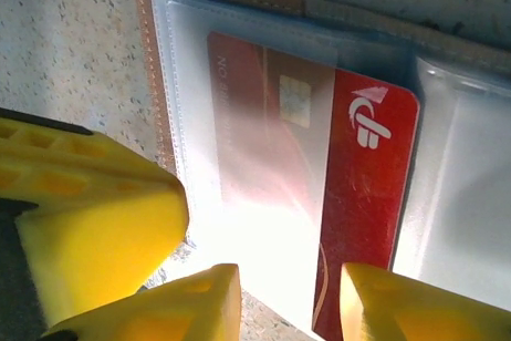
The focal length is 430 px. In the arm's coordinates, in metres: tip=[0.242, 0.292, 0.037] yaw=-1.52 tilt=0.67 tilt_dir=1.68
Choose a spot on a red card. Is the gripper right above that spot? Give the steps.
Red card: at (365, 186)
Spot straight below the gripper: (334, 239)
Offset right in the picture ≈ 0.007 m
Offset up in the picture ≈ 0.020 m
Picture right, in the arm's axes = (cos(yaw), sin(yaw)) = (cos(-1.52), sin(-1.52)) = (0.051, -0.999)
Picture up, in the arm's axes = (-sin(yaw), cos(yaw)) = (0.999, 0.051)
Move = offset right × picture right + offset up × picture up = 0.007 × (0.051, -0.999) + 0.020 × (0.999, 0.051) = (0.020, -0.006) m
New position = tip + move = (0.242, 0.292) + (0.020, -0.006) = (0.262, 0.286) m
Length of the move = √(0.020² + (-0.006)²) = 0.021 m
Lined up (within 0.02 m)? 0.021 ≥ 0.02, so no
